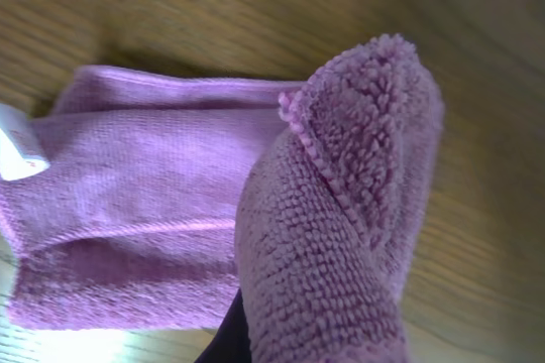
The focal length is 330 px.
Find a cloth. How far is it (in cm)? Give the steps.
Location: (116, 222)
Opposite edges: (142, 73), (142, 327)
Size in the image = 327 - 73 = 254 px
True size ≈ 11.5 cm
Depth = focal length * true size / size in the image = 330 * 11.5 / 254 = 14.9 cm
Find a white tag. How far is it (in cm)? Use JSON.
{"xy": [23, 161], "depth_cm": 13.0}
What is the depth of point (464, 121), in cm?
17.8
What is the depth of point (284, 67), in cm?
15.7
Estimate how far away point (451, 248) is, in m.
0.192
